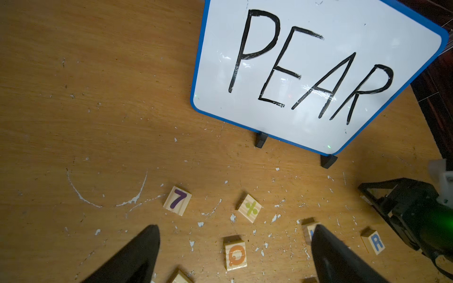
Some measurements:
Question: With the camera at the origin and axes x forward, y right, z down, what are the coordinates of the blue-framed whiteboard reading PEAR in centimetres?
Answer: [22.4, 10.3, -9.9]

